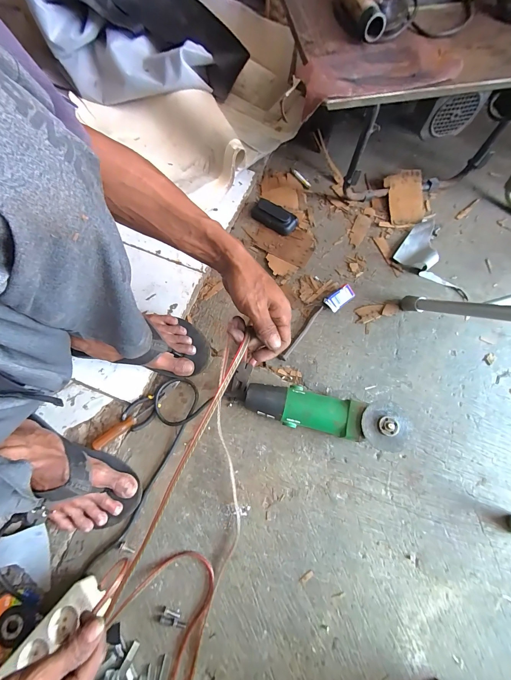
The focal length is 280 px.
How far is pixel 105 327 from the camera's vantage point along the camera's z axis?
1.208 ft

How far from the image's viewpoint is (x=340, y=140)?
2.385 feet

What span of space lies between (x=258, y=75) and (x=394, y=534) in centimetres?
104.6

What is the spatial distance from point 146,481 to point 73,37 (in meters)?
0.948

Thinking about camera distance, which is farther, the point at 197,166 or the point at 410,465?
the point at 197,166

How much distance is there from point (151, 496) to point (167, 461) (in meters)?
0.059

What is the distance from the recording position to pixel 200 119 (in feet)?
2.007

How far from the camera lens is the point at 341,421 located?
0.453 metres

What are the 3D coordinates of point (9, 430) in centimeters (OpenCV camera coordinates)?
(-32.3, 11.9, 36.8)

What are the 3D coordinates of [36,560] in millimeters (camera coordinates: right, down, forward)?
(-343, 347, 441)

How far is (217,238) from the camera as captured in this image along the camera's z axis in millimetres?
334

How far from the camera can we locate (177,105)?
0.627m

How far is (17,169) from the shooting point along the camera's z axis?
0.143m

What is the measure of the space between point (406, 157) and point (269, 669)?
105.7 cm

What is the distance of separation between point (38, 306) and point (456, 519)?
2.159 ft

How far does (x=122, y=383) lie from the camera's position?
52.4 cm

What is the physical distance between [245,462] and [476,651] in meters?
0.431

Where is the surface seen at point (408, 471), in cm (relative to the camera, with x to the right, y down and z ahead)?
(26.6, 22.9, 48.9)

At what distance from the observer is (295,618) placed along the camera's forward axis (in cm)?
42.6

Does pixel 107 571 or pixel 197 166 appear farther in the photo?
pixel 197 166

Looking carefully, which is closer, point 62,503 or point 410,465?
point 62,503
